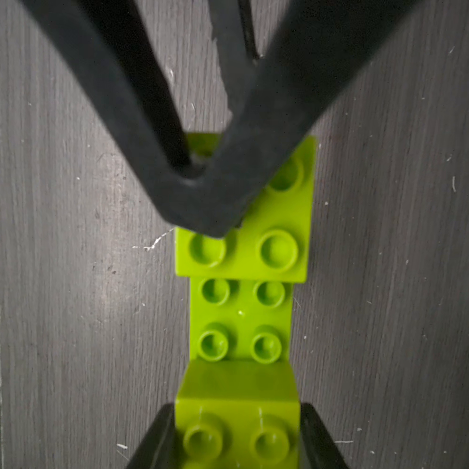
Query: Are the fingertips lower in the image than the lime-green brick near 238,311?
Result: Yes.
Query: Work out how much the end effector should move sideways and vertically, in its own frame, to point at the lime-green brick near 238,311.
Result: Go 0.1 in left and 1.1 in up.
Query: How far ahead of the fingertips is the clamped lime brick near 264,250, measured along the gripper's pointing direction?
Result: 0.2 in or so.
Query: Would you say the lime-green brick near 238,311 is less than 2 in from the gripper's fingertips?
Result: Yes
